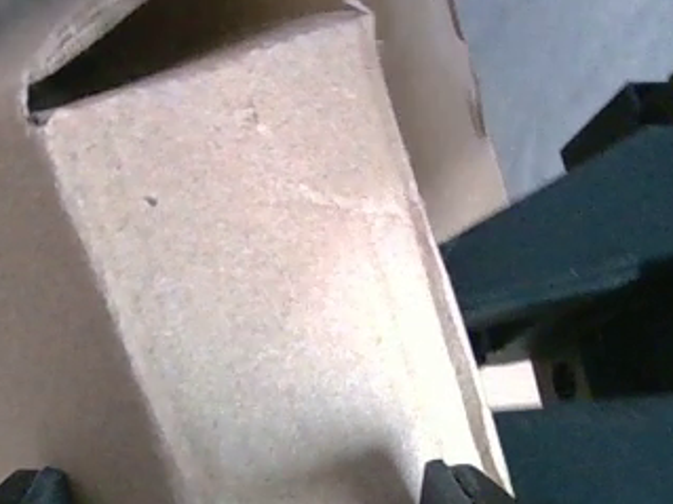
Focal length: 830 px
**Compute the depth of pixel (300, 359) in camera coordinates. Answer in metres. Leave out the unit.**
0.089

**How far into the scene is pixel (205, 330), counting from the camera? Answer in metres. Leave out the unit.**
0.080

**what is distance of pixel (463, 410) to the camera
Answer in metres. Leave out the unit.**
0.107

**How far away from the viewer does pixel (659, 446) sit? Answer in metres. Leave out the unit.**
0.111

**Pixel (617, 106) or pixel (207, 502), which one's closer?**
pixel (207, 502)

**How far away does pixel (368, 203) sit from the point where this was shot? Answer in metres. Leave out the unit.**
0.099

